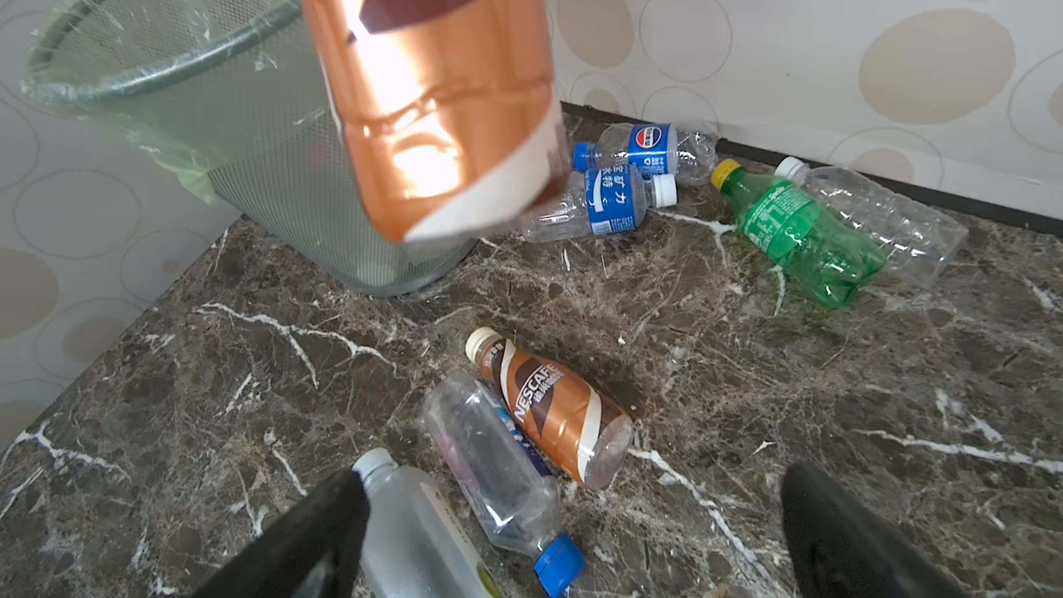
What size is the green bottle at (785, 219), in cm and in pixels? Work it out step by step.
Actual size ≈ 15.6 cm
Opposite edges: (721, 163), (861, 285)
Size in the image = √((861 − 721)² + (285 − 163)²) = 186 px
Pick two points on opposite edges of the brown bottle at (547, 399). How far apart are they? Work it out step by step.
Actual size ≈ 5.4 cm
Opposite edges: (522, 428), (572, 372)
Size in the image = √((572 − 522)² + (428 − 372)²) = 75 px
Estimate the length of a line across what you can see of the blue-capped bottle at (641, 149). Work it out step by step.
Actual size ≈ 15.0 cm
Opposite edges: (585, 142), (717, 159)
Size in the image = √((717 − 585)² + (159 − 142)²) = 133 px
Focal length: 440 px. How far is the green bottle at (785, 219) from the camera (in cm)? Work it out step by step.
Distance = focal length × actual size ÷ size in the image = 440 × 15.6 ÷ 186 = 36.9 cm
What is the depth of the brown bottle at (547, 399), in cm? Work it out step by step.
Distance = focal length × actual size ÷ size in the image = 440 × 5.4 ÷ 75 = 31.7 cm
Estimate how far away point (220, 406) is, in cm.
45.1
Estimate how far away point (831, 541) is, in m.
0.073
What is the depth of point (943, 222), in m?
0.353
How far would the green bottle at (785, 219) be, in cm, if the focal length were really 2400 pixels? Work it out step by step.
Distance = focal length × actual size ÷ size in the image = 2400 × 15.6 ÷ 186 = 201.3 cm
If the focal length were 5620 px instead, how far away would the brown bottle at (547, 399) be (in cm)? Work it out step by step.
Distance = focal length × actual size ÷ size in the image = 5620 × 5.4 ÷ 75 = 404.6 cm
